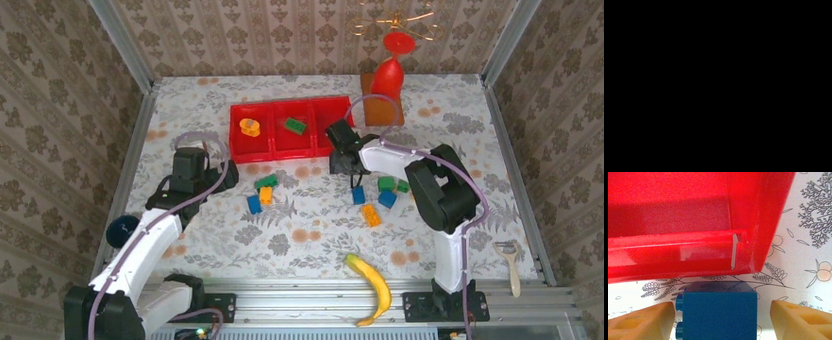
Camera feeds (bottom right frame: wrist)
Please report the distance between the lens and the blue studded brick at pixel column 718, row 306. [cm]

about 6.9 cm

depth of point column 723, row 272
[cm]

about 6.9 cm

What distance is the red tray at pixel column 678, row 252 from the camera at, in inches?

about 2.4 in

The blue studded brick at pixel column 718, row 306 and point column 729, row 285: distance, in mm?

about 21 mm

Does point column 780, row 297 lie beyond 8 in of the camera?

no

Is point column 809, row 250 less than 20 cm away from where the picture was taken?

yes

